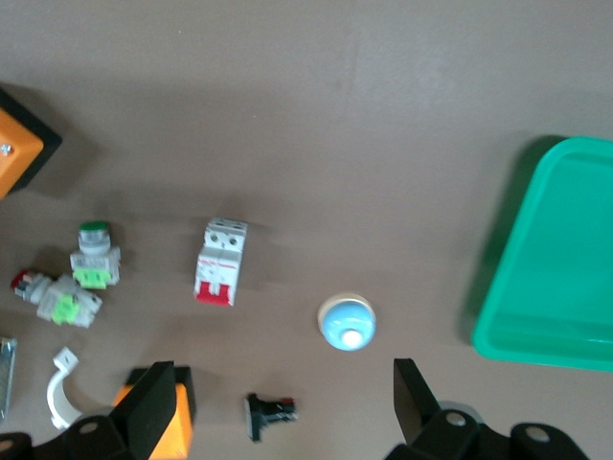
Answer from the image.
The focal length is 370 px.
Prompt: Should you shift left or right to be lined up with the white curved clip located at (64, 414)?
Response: The white curved clip located at (64, 414)? left.

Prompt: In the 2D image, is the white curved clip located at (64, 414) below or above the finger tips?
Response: In the 2D image, the white curved clip located at (64, 414) is below the finger tips.

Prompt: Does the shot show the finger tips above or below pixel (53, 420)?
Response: The finger tips appear above pixel (53, 420) in the shot.

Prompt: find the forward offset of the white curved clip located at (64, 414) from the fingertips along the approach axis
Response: 270 mm from the fingertips.

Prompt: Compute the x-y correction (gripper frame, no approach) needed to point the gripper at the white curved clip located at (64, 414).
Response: It's 287 mm to the left and 198 mm down in the gripper's frame.

